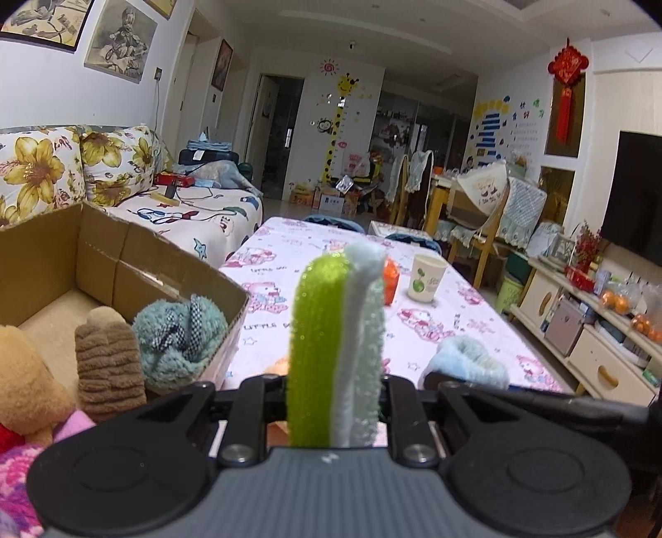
Which object has the greater depth, pixel (237, 290) or the green-and-white scrubbing cloth seen at (336, 352)?
=> pixel (237, 290)
Give me the range from the camera to pixel (200, 118). In meters, please.
=> 2.15 meters
From the camera, how far is pixel (499, 134)? In meters, please.
=> 2.06 meters
